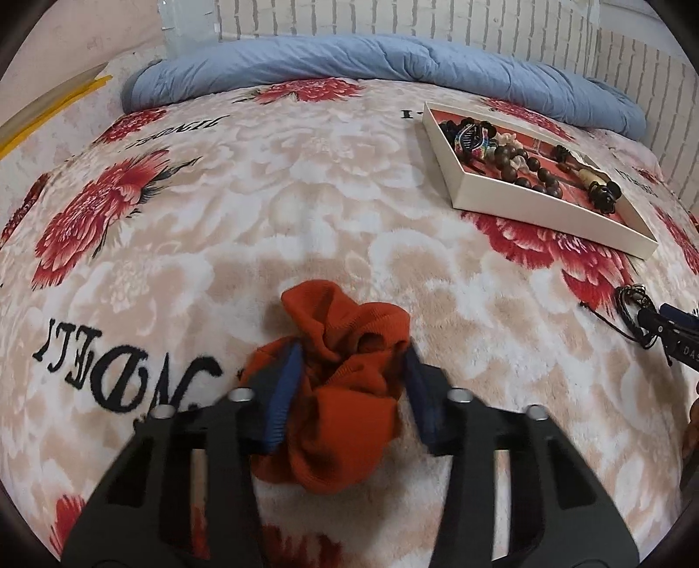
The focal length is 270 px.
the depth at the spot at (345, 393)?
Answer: approx. 0.077 meters
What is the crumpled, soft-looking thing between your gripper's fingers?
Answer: An orange-red piece of cloth
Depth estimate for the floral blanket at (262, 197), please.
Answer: approx. 0.213 meters
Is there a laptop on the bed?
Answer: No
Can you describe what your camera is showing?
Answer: Your gripper's dark fingers are reaching toward a bunched orange-red cloth on a flower-patterned bedspread, with an open box of beaded items and a dark cord off to the right and a long blue roll of fabric at the back.
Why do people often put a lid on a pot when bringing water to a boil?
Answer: A lid traps heat and steam, so the water boils sooner.
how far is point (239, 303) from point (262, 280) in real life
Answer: approx. 0.021 meters
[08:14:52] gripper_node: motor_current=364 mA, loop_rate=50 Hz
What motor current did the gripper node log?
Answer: The gripper node logged a motor current of 364 mA.
